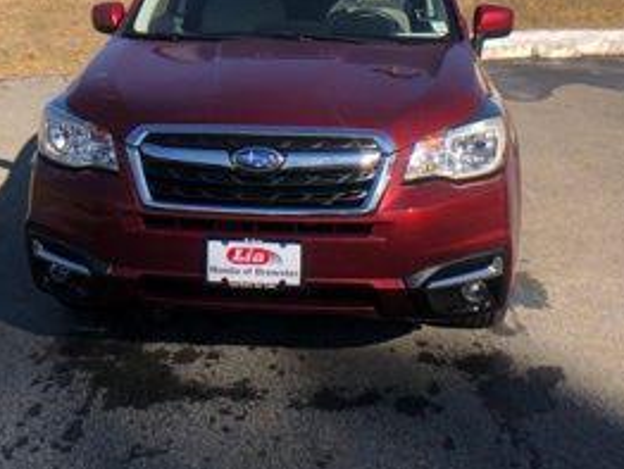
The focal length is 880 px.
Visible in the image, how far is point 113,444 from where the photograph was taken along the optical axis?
3.07 metres

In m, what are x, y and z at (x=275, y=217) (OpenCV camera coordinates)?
(-0.13, -0.06, 3.06)

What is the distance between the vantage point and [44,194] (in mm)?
3295

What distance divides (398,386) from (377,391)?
0.09 metres

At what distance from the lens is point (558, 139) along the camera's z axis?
765cm

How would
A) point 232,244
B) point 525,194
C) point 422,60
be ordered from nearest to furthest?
point 232,244 < point 422,60 < point 525,194

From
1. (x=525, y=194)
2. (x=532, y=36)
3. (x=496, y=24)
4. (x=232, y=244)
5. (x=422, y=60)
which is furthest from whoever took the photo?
(x=532, y=36)

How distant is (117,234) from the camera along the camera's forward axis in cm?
313

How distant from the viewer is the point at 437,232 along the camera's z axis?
3113 millimetres

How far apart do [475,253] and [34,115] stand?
6146 millimetres

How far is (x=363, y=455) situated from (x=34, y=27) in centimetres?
1185

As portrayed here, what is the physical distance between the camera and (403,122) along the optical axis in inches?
125

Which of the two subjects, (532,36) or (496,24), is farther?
(532,36)

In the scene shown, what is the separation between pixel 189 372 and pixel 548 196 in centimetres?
334

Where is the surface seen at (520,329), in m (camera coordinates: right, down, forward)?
(0.92, 0.41, 4.06)

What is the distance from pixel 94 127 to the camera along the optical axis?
3.27 m

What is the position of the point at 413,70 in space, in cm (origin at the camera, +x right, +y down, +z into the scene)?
(42, -69, 367)

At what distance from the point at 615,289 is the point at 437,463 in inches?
75.4

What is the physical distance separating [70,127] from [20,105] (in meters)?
5.78

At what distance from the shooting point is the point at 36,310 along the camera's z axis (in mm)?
4056

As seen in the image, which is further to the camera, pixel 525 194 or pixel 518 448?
pixel 525 194

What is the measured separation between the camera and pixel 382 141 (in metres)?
3.11

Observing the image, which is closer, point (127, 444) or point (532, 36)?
point (127, 444)
